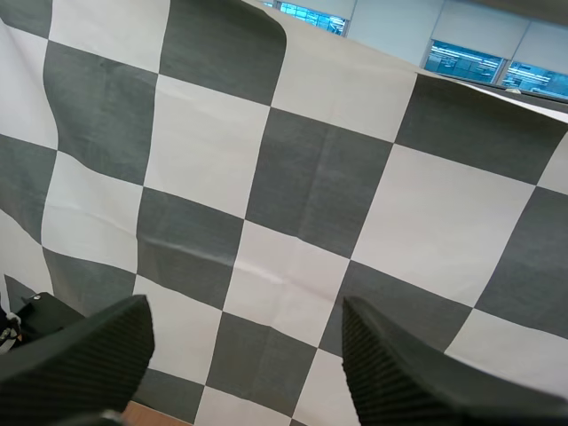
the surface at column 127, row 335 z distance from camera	3.9 in
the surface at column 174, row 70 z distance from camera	17.5 in
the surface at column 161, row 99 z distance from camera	18.0 in
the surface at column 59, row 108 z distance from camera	19.2 in
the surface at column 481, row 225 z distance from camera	15.5 in
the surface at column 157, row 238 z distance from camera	20.6 in
